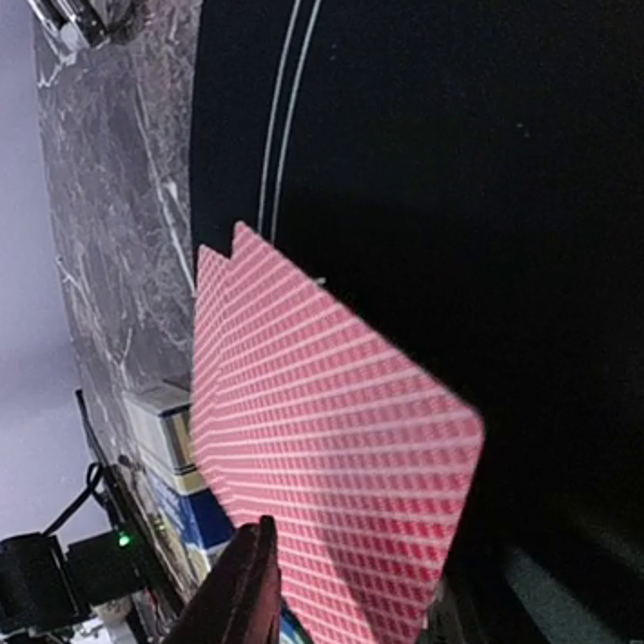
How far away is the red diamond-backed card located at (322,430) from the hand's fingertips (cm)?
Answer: 2.1 cm away.
